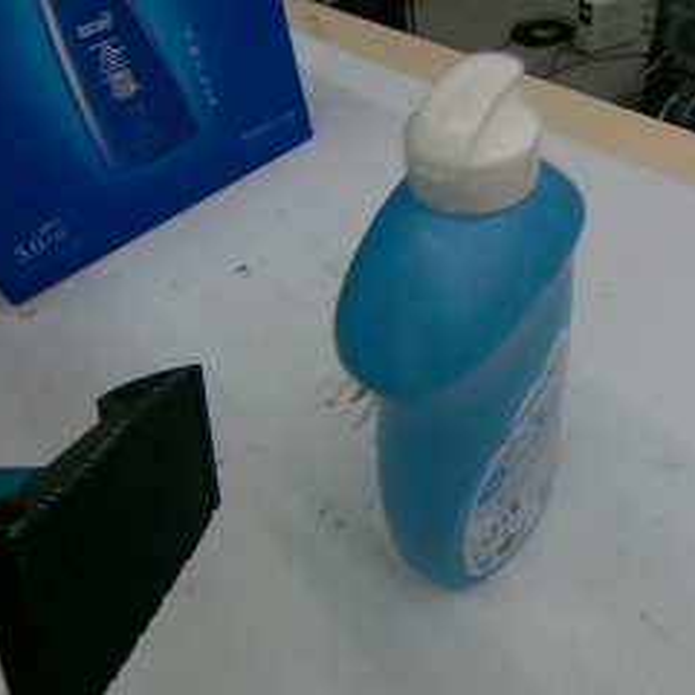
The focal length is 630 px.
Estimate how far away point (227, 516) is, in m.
0.293
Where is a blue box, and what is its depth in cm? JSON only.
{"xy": [62, 117], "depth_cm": 36.2}
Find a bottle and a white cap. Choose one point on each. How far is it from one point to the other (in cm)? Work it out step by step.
Bottle: at (453, 305), depth ≈ 15.1 cm
White cap: at (476, 125), depth ≈ 14.3 cm
Difference in the image plane ≈ 4.1 cm
Depth difference = 15.1 − 14.3 = 0.8 cm
Straight-line distance = √(difference in the image plane² + depth difference²) = √(4.1² + 0.8²) = 4.2 cm
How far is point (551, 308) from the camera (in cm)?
17.7
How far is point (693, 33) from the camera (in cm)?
149.2
